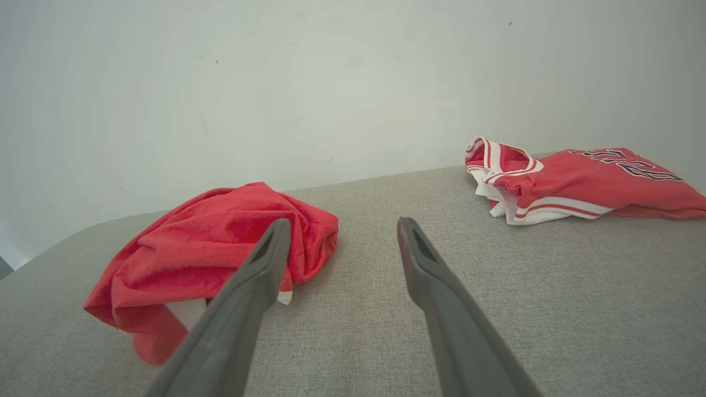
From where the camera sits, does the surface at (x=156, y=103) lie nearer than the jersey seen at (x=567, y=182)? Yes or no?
No.
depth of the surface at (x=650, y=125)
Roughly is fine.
Somewhere near 52cm.
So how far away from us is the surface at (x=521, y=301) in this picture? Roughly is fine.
Close to 20cm.
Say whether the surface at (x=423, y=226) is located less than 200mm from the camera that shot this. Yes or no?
No.
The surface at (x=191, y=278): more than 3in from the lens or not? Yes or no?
Yes.
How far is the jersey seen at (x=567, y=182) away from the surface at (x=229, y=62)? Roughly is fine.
The distance is about 62cm.
